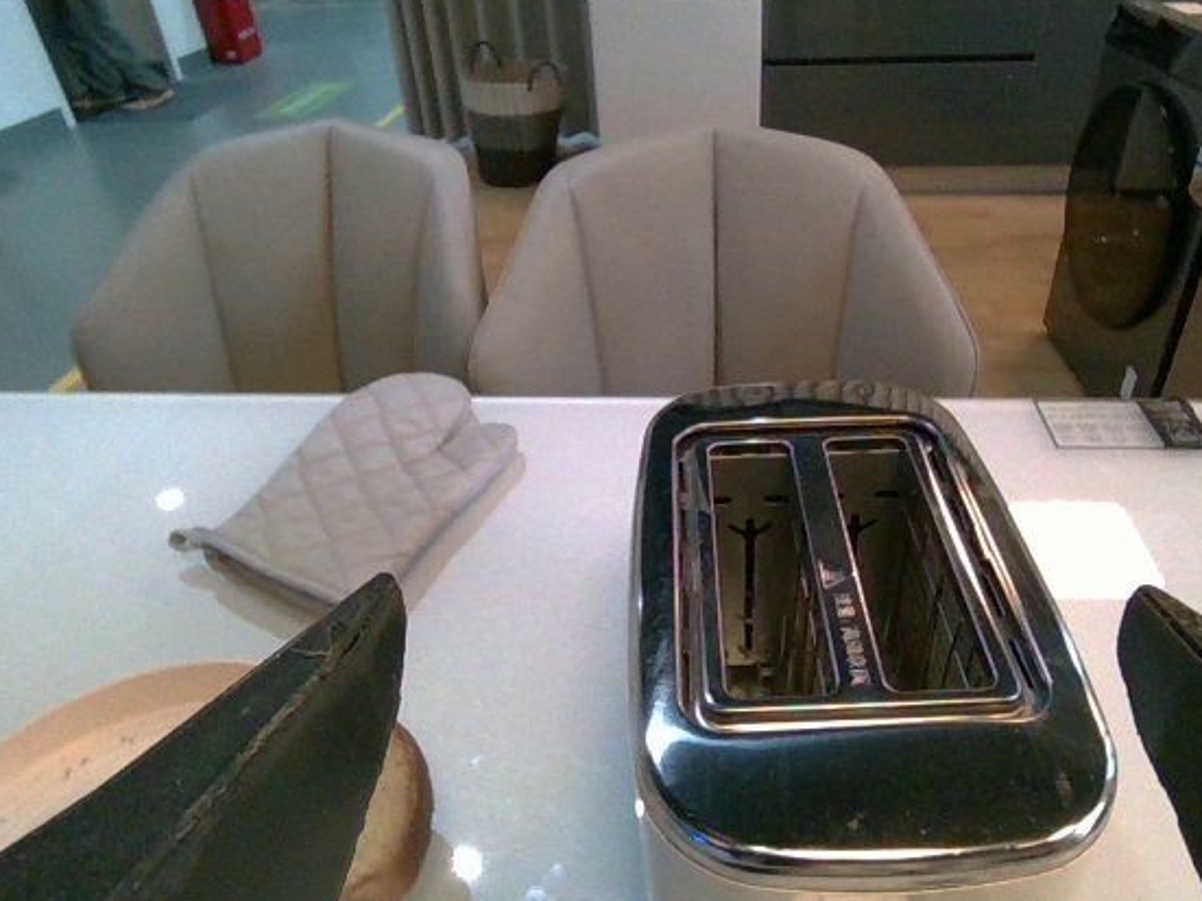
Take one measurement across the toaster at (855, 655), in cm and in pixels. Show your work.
True size: about 15.3 cm
Endpoints: (629, 655), (1078, 655)
Apparent size = 1078 - 629 = 449 px
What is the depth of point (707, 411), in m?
0.418
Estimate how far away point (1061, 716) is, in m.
0.273
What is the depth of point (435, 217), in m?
0.913
